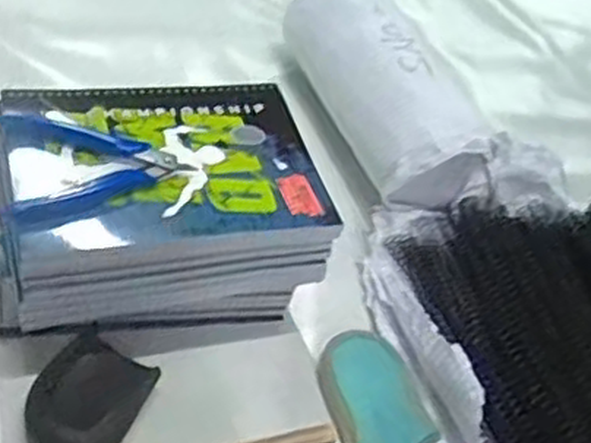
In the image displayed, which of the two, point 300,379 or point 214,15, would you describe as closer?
point 300,379

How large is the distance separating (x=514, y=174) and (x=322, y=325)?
0.200m

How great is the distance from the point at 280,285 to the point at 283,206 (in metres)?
0.064

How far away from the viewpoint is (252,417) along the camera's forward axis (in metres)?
0.533

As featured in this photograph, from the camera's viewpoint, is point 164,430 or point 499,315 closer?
point 164,430

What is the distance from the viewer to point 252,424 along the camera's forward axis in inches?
20.89

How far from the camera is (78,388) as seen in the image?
1.624 ft

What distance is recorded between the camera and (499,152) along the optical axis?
66.8 cm

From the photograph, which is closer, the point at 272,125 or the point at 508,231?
the point at 272,125

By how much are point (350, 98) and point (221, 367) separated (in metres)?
0.283

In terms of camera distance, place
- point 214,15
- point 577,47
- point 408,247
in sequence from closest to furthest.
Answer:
point 408,247
point 214,15
point 577,47

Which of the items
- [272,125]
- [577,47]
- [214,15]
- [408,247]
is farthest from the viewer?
[577,47]

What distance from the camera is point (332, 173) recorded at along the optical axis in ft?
2.336

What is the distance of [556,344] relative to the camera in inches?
23.40

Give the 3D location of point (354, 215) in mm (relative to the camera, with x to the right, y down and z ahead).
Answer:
(47, -5, 679)

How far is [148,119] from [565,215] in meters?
0.341

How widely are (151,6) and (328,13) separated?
0.185m

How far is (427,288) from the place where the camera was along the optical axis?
618 mm

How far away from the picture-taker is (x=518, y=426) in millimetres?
550

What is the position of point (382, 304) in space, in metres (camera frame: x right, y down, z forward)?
(0.063, 0.061, 0.607)

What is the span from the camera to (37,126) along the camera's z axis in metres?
0.516

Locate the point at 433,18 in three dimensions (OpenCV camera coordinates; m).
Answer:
(0.151, -0.224, 0.933)

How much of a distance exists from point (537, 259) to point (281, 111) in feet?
0.728
